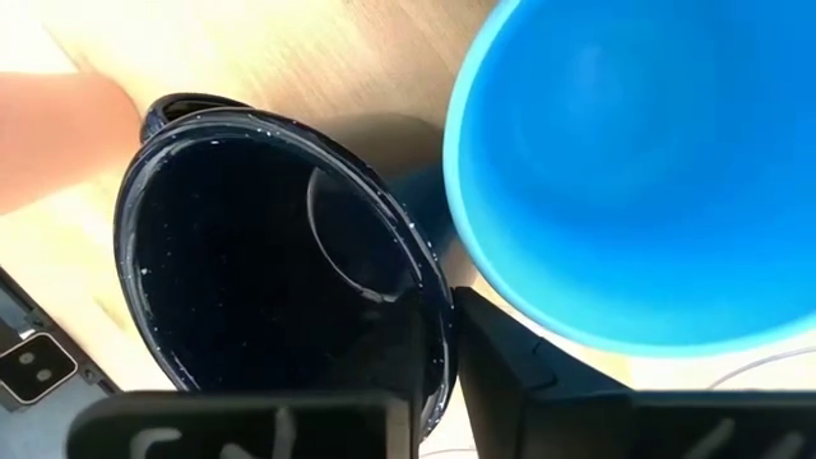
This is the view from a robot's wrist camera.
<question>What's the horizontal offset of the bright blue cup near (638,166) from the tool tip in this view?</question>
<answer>right: 73 mm</answer>
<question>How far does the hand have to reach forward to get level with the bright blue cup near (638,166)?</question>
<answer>around 49 mm</answer>
